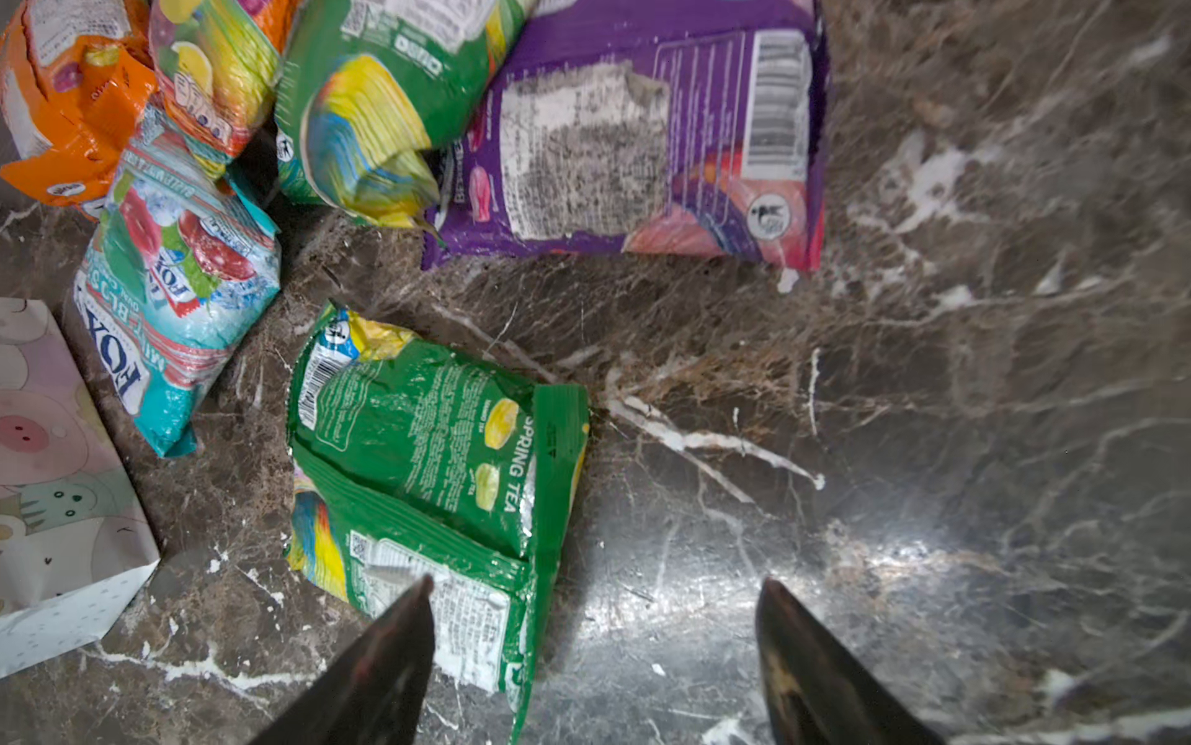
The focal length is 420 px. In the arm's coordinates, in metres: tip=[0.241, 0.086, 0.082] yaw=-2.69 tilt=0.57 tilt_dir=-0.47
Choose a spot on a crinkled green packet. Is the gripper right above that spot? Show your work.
Crinkled green packet: at (419, 464)
Spot straight below the gripper: (658, 501)
Gap right in the image ≈ -0.095 m
Gap up in the image ≈ 0.011 m
Image right, in the arm's axes = (cos(yaw), sin(yaw)) = (cos(-2.69), sin(-2.69)) = (-0.900, -0.436)
Image up, in the arm's axes = (-sin(yaw), cos(yaw)) = (0.436, -0.900)
Move = gap right × image right + gap up × image up = -0.095 × (-0.900, -0.436) + 0.011 × (0.436, -0.900) = (0.090, 0.032) m
New position = tip + move = (0.241, 0.086) + (0.090, 0.032) = (0.331, 0.118) m
Distance to move = √(0.090² + 0.032²) = 0.096 m
Lined up (within 0.02 m)? 0.096 ≥ 0.02, so no
